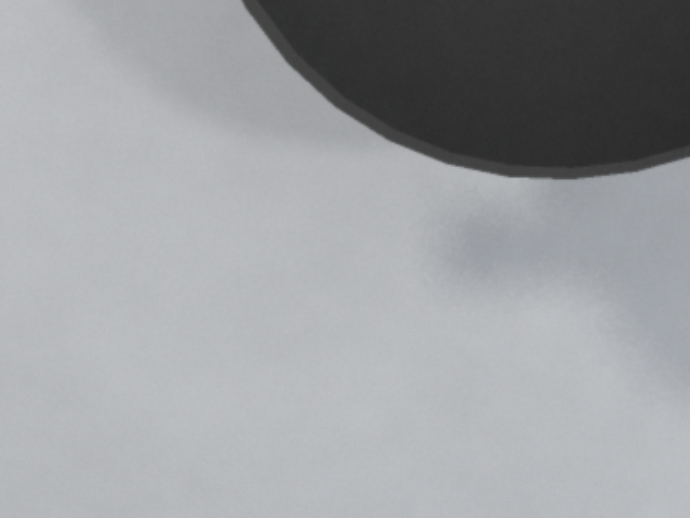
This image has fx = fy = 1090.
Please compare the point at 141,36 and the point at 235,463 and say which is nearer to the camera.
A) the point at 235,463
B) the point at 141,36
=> B
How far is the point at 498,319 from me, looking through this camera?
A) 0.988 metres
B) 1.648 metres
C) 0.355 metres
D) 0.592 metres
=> C
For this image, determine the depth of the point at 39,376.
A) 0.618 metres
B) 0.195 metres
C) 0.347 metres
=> C
